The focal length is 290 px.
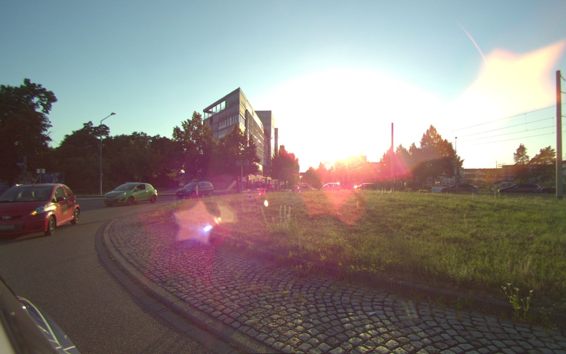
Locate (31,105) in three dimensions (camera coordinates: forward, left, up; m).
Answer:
(46.12, 38.70, 10.78)

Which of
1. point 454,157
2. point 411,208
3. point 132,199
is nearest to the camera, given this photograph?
point 411,208

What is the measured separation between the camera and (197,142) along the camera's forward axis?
155ft

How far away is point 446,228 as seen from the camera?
6.91 m

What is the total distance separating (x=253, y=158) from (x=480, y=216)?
160 feet

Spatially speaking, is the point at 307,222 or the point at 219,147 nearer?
the point at 307,222

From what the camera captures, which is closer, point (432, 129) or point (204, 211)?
point (204, 211)

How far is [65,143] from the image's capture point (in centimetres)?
6022

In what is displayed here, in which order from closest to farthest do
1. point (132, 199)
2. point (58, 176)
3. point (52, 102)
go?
point (132, 199), point (52, 102), point (58, 176)

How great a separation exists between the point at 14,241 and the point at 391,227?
31.2 feet

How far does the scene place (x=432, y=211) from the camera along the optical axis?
10958 mm

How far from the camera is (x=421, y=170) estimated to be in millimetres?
71314

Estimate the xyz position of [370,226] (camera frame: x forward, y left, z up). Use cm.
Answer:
(774, -243, -129)

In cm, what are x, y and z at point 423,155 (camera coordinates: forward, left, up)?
(6829, -3359, 464)

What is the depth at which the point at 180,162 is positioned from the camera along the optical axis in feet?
151

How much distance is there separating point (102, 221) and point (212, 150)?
36.6 metres

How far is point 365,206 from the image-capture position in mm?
12259

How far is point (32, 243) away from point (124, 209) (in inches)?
393

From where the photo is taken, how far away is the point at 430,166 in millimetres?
67945

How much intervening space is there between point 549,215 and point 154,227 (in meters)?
11.5

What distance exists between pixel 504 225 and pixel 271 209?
7419mm

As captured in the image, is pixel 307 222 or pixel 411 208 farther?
pixel 411 208

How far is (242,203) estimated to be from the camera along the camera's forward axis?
1582 centimetres
